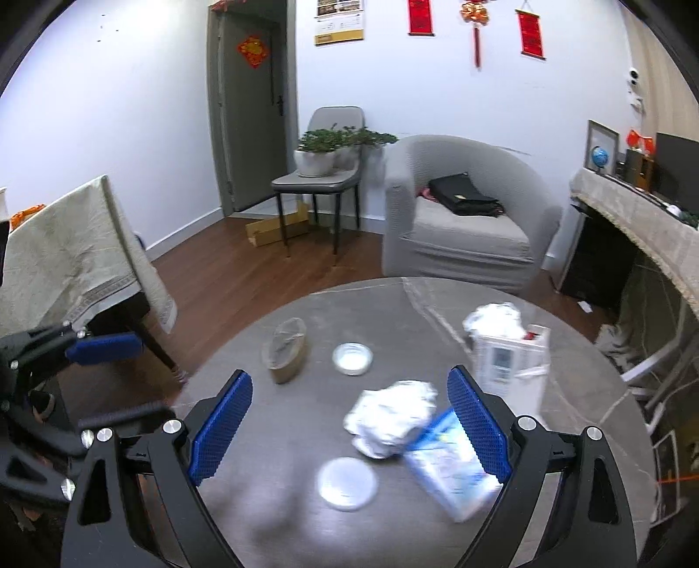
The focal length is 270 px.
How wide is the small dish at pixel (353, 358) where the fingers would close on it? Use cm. Around 3.6 cm, I'd say.
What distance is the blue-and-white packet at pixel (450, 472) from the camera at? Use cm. 13.6 cm from the camera.
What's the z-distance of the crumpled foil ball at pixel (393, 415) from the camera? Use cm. About 14.5 cm from the camera.
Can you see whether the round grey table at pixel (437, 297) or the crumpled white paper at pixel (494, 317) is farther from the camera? The round grey table.
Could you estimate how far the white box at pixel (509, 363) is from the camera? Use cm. Looks like 15.3 cm.
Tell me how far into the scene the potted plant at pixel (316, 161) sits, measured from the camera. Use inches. It's about 48.3 in away.
